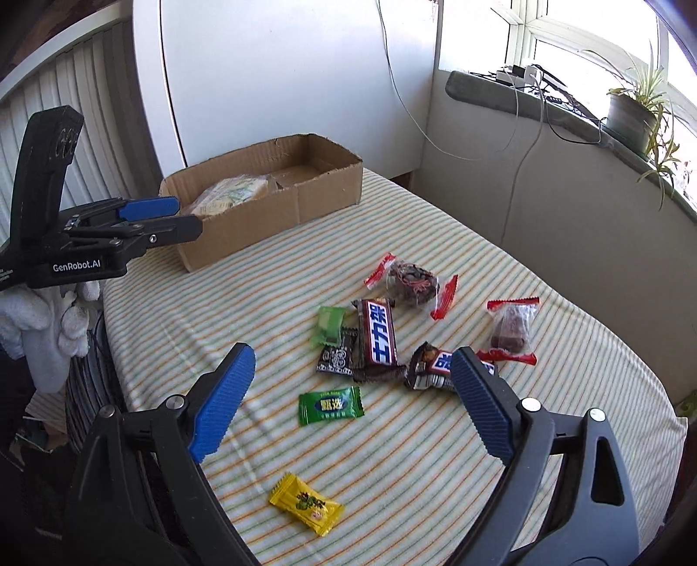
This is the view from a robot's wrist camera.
Now determine: the surface at (x=419, y=435) or the surface at (x=383, y=342), which is farther from the camera? surface at (x=383, y=342)
I want to know how far the surface at (x=340, y=496) is from the camera. [mm] A rough figure will do. Number only. 135
The surface at (x=233, y=450) nearer to the lens than the surface at (x=349, y=70)? yes
The surface at (x=277, y=493) vs the surface at (x=492, y=237), which is nearer the lens? surface at (x=277, y=493)
